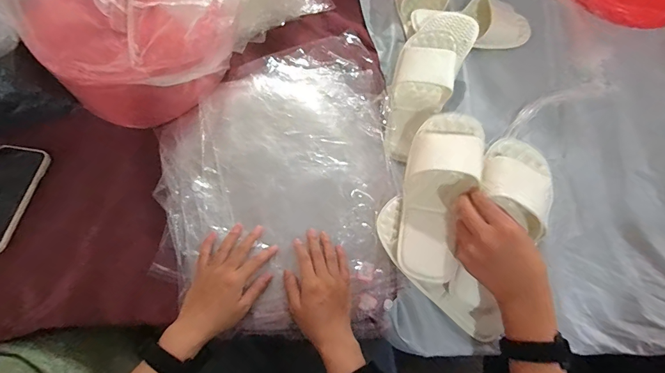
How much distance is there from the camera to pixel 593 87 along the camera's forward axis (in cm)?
64.3

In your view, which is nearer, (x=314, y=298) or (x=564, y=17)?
(x=314, y=298)

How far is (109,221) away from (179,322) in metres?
0.204

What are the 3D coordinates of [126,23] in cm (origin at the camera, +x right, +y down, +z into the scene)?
(-28.2, -22.4, 48.6)

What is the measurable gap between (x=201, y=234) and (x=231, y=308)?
0.120m

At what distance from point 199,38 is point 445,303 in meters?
0.494

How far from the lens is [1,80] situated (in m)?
0.511

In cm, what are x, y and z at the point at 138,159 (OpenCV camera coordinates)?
(-30.5, -4.2, 55.7)

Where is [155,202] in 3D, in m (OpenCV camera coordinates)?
(-0.271, 0.024, 0.541)

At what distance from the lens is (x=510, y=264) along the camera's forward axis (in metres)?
0.404

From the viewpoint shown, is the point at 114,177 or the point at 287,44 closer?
the point at 114,177

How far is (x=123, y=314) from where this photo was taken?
1.645 feet

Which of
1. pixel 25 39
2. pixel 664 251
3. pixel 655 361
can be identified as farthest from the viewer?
pixel 655 361

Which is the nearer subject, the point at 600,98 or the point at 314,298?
the point at 314,298

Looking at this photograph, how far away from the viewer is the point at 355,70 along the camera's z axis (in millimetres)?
626

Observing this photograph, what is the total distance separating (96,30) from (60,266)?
0.331 meters

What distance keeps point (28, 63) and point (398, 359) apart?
1.109 meters

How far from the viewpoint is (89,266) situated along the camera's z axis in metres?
0.508

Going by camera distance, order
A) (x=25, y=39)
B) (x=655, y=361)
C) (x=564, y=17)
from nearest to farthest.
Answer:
(x=25, y=39), (x=655, y=361), (x=564, y=17)

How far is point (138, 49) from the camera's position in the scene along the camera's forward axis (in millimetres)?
470

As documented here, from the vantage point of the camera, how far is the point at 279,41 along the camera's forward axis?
25.66 inches

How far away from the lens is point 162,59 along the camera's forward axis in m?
0.472

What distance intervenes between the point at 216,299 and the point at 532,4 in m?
0.816
